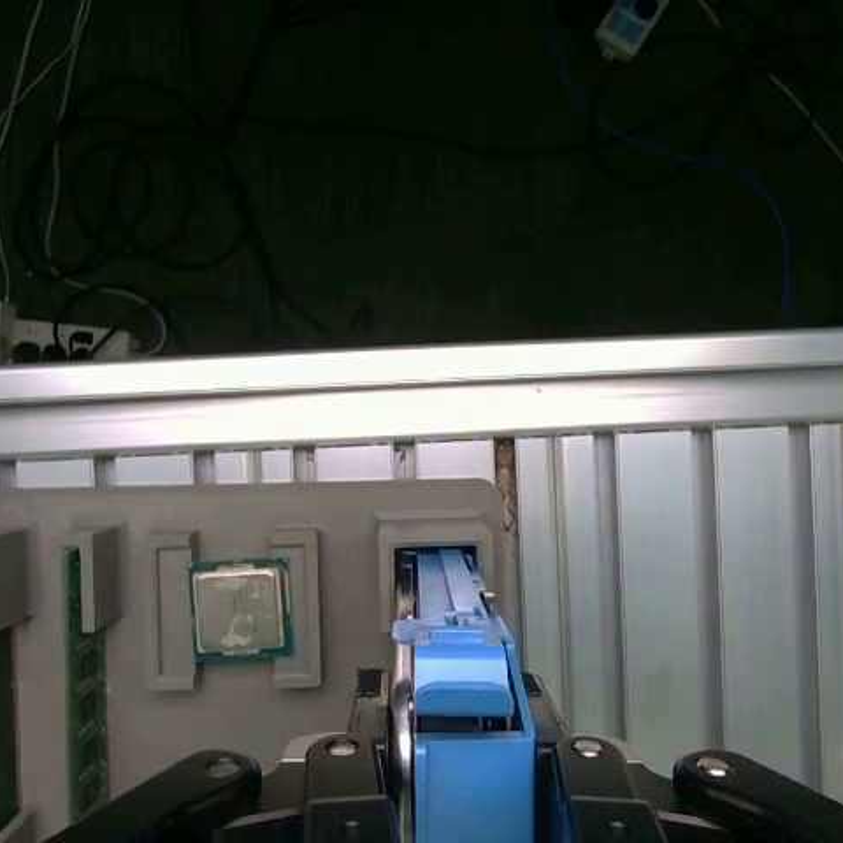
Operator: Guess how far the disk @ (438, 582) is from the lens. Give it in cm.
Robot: It's about 19.6 centimeters away.
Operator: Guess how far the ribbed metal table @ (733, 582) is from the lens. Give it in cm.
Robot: It's about 28.0 centimeters away.
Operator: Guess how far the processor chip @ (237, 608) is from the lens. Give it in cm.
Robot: It's about 25.6 centimeters away.
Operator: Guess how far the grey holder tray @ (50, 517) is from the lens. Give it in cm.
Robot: It's about 26.6 centimeters away.
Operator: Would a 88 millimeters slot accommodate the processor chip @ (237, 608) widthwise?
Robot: Yes
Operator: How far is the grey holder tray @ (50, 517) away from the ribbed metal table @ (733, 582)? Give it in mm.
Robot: I'd say 271 millimeters.
